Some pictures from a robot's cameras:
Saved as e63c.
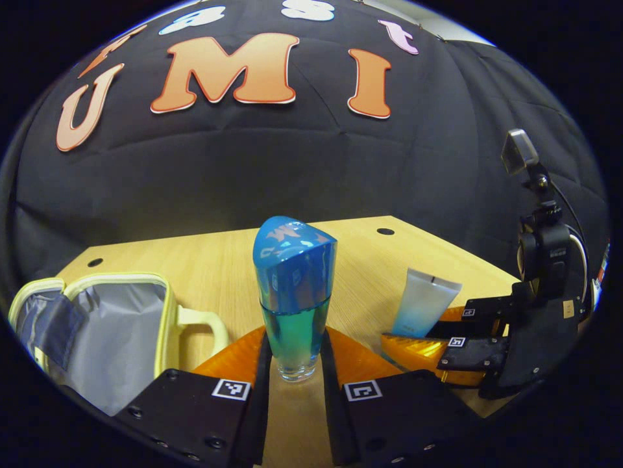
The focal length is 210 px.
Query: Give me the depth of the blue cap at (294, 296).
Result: 9.0cm
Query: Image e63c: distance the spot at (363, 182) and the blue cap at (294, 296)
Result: 64.6cm
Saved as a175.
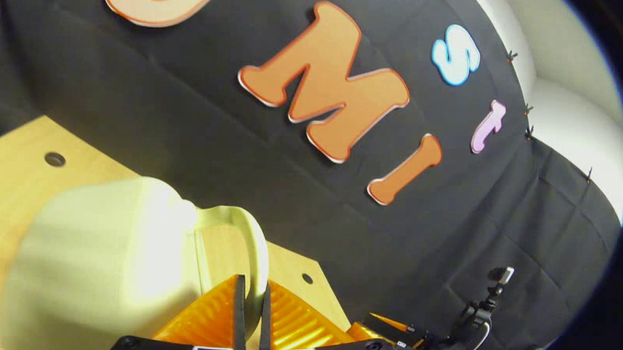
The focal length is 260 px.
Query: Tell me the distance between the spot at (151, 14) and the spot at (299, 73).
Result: 37.2cm
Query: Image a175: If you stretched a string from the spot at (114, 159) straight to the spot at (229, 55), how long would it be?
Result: 46.0cm
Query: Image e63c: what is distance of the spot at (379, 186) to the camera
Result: 69.5cm
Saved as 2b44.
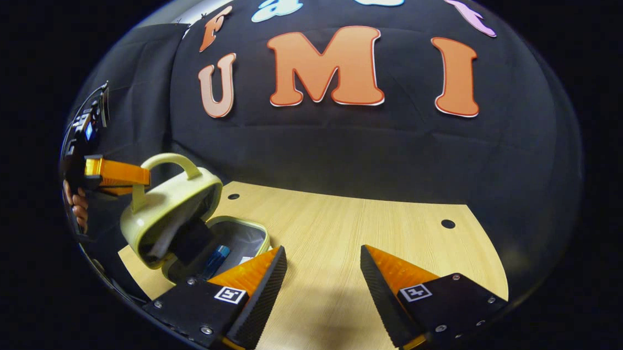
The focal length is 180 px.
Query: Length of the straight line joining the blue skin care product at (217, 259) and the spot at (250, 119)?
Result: 54.1cm
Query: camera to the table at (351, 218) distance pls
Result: 54.1cm
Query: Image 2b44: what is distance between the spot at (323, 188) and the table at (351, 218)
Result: 18.3cm
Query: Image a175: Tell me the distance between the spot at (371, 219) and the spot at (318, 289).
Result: 33.1cm
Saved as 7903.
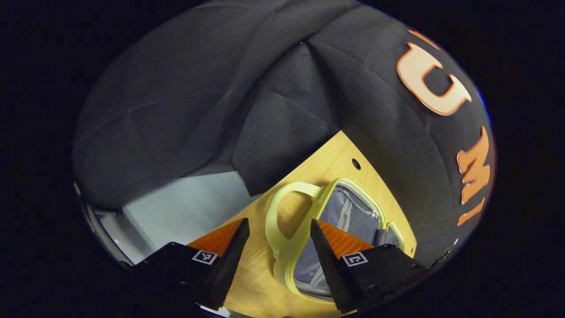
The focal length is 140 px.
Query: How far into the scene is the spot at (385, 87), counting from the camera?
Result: 36.8cm
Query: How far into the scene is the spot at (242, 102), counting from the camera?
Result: 62.2cm
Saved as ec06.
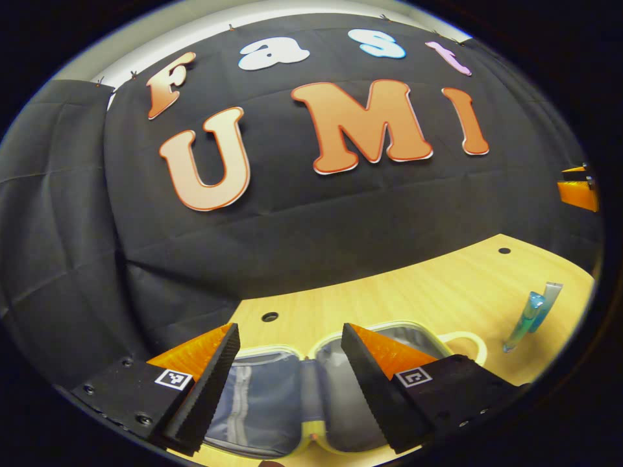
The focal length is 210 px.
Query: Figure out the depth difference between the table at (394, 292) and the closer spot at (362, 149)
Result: 8.3cm
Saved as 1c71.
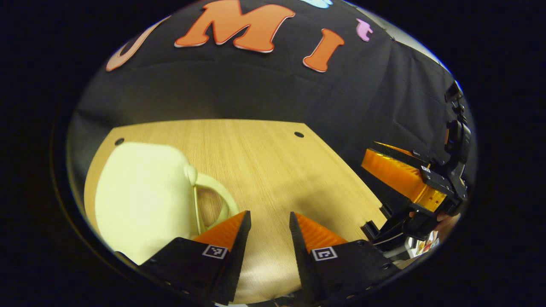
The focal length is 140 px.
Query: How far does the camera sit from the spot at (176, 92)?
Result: 40.4cm
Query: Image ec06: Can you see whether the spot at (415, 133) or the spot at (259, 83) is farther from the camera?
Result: the spot at (415, 133)
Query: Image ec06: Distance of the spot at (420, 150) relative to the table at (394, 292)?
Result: 51.7cm
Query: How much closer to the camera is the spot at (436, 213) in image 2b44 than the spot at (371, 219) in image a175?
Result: 34.2cm
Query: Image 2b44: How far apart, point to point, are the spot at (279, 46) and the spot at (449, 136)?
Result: 63.6cm
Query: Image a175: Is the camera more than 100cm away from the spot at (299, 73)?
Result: no
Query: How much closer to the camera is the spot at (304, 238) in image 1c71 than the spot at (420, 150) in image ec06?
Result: 45.2cm
